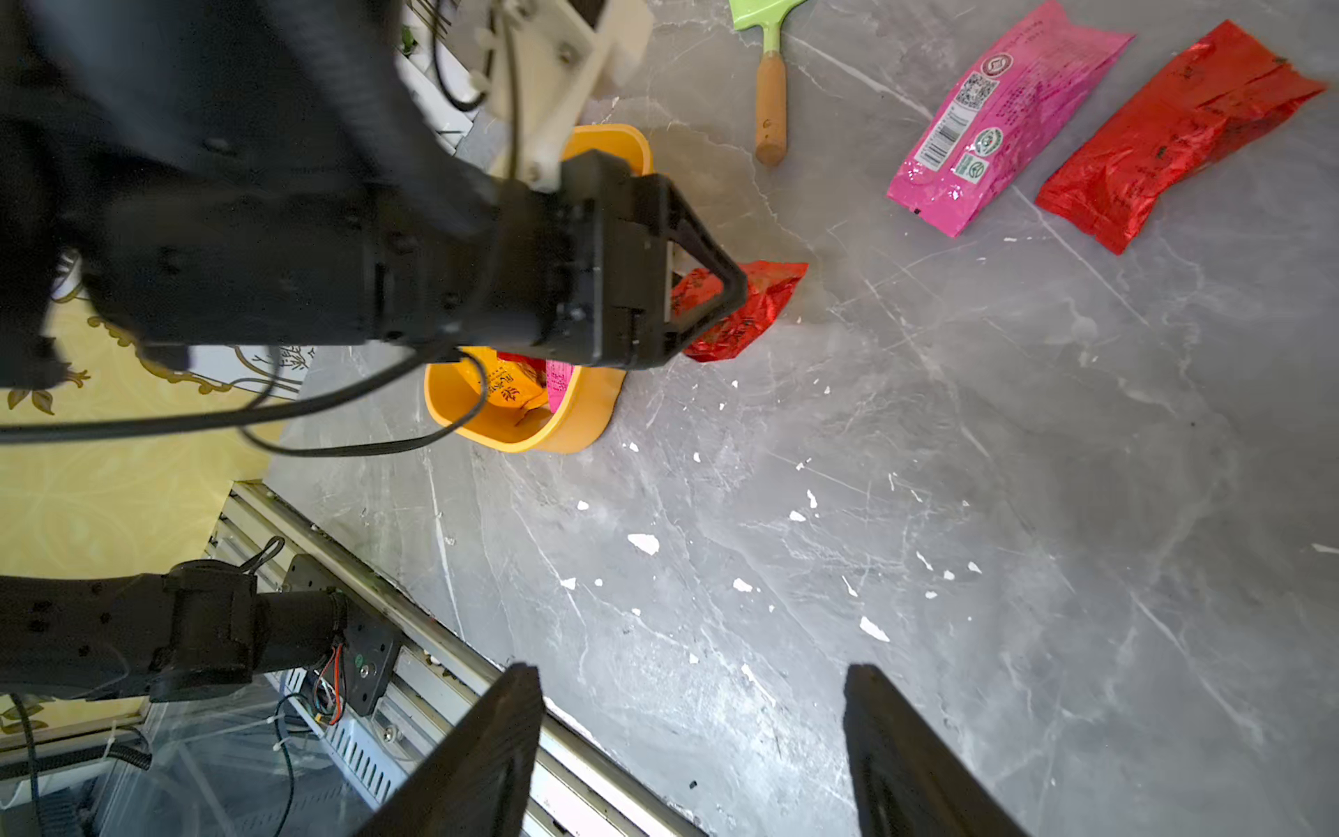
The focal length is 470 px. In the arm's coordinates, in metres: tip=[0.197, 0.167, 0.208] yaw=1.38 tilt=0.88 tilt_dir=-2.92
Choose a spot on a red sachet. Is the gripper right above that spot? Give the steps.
Red sachet: at (1224, 94)
Spot straight below the gripper: (839, 623)
Offset right in the picture ≈ 0.204 m
Offset up in the picture ≈ 0.227 m
Picture right, in the arm's axes = (cos(yaw), sin(yaw)) = (cos(1.38), sin(1.38)) = (0.190, 0.982)
Picture up, in the arm's axes = (-sin(yaw), cos(yaw)) = (-0.982, 0.190)
Move = offset right × picture right + offset up × picture up = 0.204 × (0.190, 0.982) + 0.227 × (-0.982, 0.190) = (-0.184, 0.243) m
Target = tip + move = (0.197, 0.167) + (-0.184, 0.243) = (0.013, 0.410) m
Length of the move = √((-0.184)² + 0.243²) = 0.305 m
Lined up (within 0.02 m)? 0.305 ≥ 0.02, so no
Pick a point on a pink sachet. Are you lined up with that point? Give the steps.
Pink sachet: at (1034, 77)
Spot straight below the gripper: (839, 623)
Offset right in the picture ≈ 0.136 m
Offset up in the picture ≈ 0.267 m
Picture right, in the arm's axes = (cos(yaw), sin(yaw)) = (cos(1.38), sin(1.38)) = (0.190, 0.982)
Picture up, in the arm's axes = (-sin(yaw), cos(yaw)) = (-0.982, 0.190)
Move = offset right × picture right + offset up × picture up = 0.136 × (0.190, 0.982) + 0.267 × (-0.982, 0.190) = (-0.236, 0.184) m
Target = tip + move = (0.197, 0.167) + (-0.236, 0.184) = (-0.039, 0.351) m
Length of the move = √((-0.236)² + 0.184²) = 0.299 m
Lined up (within 0.02 m)? 0.299 ≥ 0.02, so no
